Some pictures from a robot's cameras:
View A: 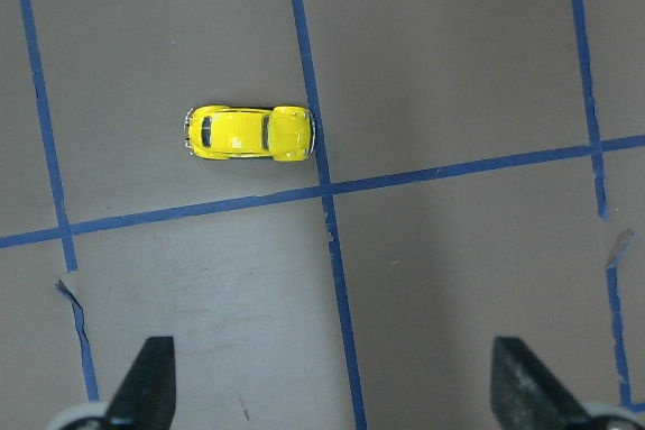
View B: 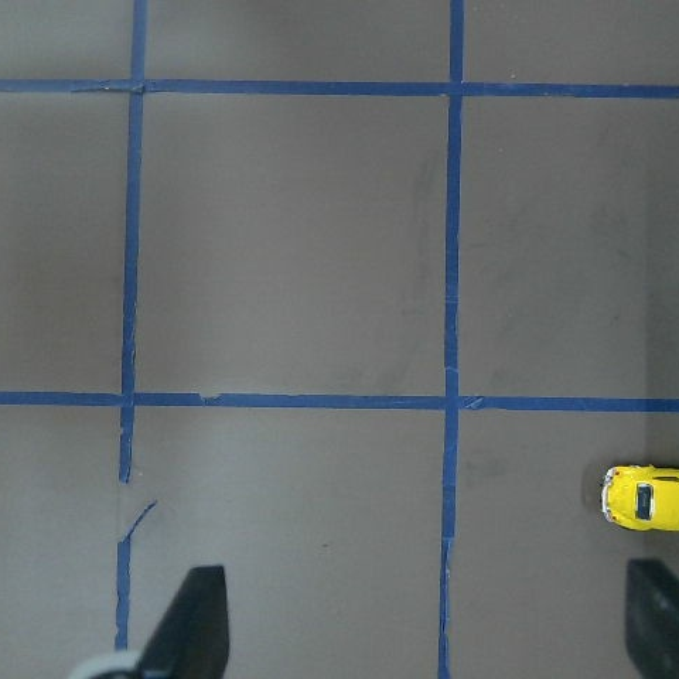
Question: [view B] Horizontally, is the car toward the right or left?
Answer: right

